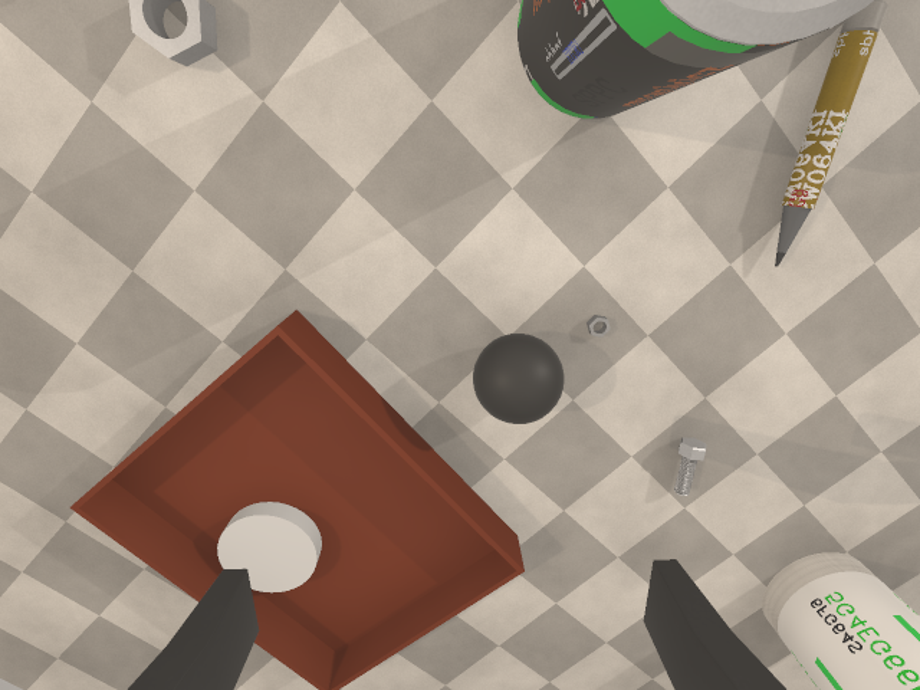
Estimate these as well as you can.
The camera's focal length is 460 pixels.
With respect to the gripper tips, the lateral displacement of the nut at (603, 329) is 7.7cm right.
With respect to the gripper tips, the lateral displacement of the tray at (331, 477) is 6.6cm left.
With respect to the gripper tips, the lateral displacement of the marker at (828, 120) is 16.0cm right.
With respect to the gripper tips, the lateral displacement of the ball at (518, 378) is 2.9cm right.
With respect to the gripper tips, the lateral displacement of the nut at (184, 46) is 10.1cm left.
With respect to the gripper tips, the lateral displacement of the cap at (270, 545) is 10.0cm left.
